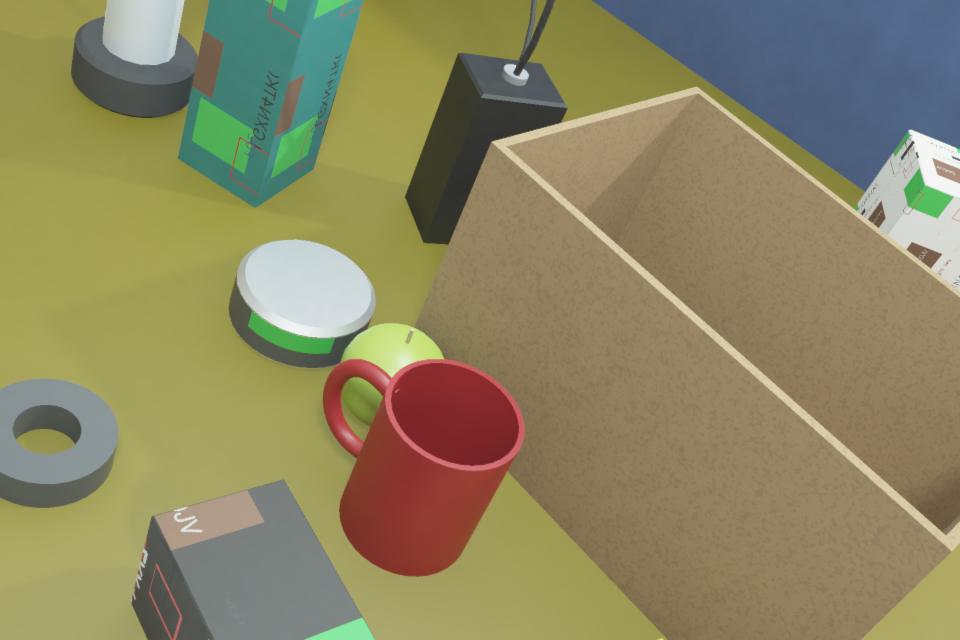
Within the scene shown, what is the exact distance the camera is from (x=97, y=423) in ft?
1.87

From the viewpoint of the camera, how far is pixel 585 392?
605 millimetres

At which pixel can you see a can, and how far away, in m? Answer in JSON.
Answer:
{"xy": [300, 303], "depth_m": 0.659}

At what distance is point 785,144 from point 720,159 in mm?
414

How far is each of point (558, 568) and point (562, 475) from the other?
52 mm

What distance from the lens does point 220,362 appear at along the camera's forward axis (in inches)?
25.69

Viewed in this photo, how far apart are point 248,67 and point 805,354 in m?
0.40

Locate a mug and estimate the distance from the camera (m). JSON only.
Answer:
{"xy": [406, 484], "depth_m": 0.545}

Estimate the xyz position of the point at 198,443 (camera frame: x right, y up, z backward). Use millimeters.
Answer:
(-152, -67, -605)

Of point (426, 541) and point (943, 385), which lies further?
point (943, 385)

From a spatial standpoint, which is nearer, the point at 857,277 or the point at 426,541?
the point at 426,541

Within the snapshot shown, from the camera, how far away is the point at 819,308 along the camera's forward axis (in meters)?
0.71

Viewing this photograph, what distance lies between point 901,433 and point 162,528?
0.46 m

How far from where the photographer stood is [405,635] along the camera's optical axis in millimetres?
563

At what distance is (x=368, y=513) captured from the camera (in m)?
0.57

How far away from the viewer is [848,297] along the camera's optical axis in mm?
697

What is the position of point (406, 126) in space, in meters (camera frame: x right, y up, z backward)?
(-0.059, 0.156, -0.902)

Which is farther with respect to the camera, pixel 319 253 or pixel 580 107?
pixel 580 107

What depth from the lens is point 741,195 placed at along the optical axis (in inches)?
28.65
